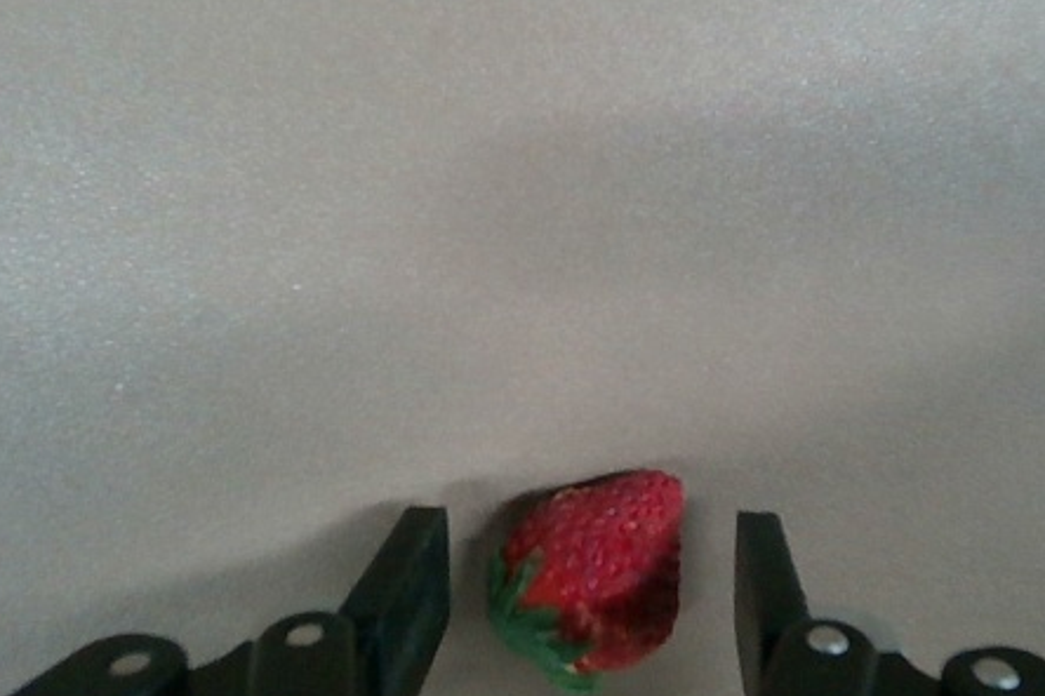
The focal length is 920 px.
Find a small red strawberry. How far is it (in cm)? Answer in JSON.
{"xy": [584, 572], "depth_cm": 14.6}
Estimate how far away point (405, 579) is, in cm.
13.4
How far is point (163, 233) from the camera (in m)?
0.155
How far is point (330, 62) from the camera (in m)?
0.158
